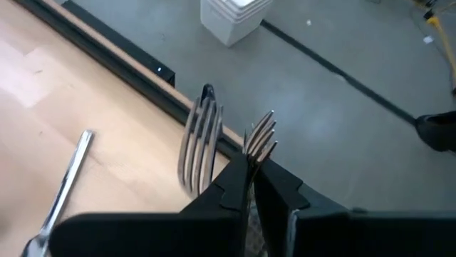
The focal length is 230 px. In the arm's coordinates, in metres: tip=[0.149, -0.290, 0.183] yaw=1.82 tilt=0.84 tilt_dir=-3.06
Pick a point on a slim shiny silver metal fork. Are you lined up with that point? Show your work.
Slim shiny silver metal fork: at (35, 243)
Where the gripper would land if it went straight down: (207, 212)
Offset right in the image ~ -0.172 m
Offset up in the image ~ -0.034 m
Image right, in the arm's axes = (cos(yaw), sin(yaw)) = (cos(1.82), sin(1.82)) = (-0.247, 0.969)
Image up, in the arm's axes = (-sin(yaw), cos(yaw)) = (-0.969, -0.247)
Move = offset right * image right + offset up * image up = -0.172 * (-0.247, 0.969) + (-0.034) * (-0.969, -0.247) = (0.075, -0.158) m
Goal = tip + move = (0.149, -0.290) + (0.075, -0.158) = (0.224, -0.448) m
Distance to move = sqrt(0.075**2 + (-0.158)**2) = 0.175 m
Lined up (within 0.02 m)? 0.175 >= 0.02, so no
